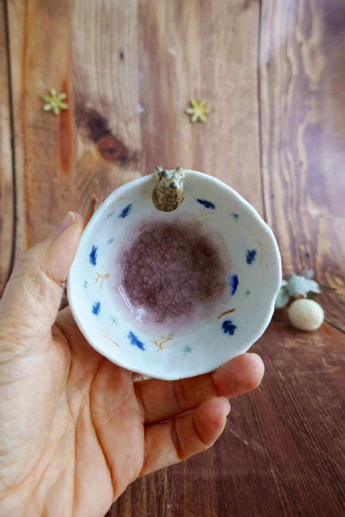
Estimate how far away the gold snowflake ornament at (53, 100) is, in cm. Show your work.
Opposite edges: (54, 88), (54, 114)
Actual span ≈ 4.0 cm
Span in the image = 114 - 88 = 26 px
Focal length ≈ 360 px
Depth = focal length * actual span / span in the image = 360 * 4.0 / 26 = 55.4 cm
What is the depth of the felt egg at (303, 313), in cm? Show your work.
Opposite edges: (287, 314), (324, 314)
Actual span ≈ 4.4 cm
Span in the image = 324 - 287 = 37 px
Depth = focal length * actual span / span in the image = 360 * 4.4 / 37 = 42.8 cm
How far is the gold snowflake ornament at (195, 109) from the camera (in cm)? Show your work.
Opposite edges: (185, 111), (209, 111)
Actual span ≈ 3.7 cm
Span in the image = 209 - 185 = 24 px
Depth = focal length * actual span / span in the image = 360 * 3.7 / 24 = 55.5 cm
